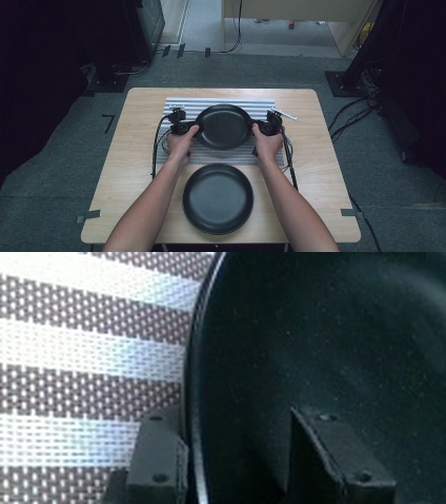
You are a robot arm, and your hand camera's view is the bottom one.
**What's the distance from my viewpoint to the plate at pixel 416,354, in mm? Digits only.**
181

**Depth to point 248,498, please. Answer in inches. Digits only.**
3.8

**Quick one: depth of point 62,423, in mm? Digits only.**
103

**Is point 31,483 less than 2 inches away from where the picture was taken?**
No

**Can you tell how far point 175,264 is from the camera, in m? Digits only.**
0.142

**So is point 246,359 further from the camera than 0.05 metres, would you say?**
Yes

